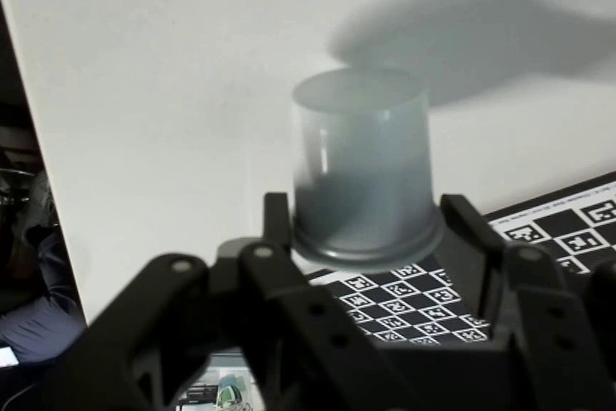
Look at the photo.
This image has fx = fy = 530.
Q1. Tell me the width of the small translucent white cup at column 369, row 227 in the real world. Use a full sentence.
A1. The small translucent white cup at column 369, row 227 is approximately 0.038m in width.

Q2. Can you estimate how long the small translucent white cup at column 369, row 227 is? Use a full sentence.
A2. The longest side of the small translucent white cup at column 369, row 227 is approximately 0.059m.

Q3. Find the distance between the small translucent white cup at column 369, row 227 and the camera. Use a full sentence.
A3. Relative to the camera, the small translucent white cup at column 369, row 227 sits at a depth of 0.145m.

